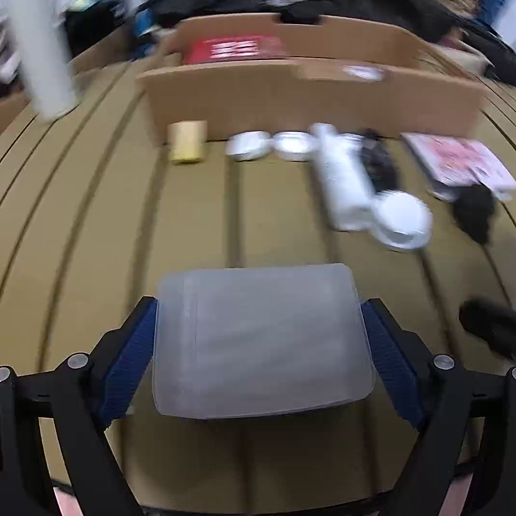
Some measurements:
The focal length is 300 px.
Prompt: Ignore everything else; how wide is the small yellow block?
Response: Around 2.9 cm

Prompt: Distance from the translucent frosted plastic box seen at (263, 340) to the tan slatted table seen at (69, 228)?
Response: Around 17.2 cm

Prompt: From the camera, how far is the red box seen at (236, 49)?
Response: Around 30.9 cm

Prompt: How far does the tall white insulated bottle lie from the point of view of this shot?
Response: Around 22.3 cm

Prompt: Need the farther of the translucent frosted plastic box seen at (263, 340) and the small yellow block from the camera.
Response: The small yellow block

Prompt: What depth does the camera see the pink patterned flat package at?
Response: Around 21.1 cm

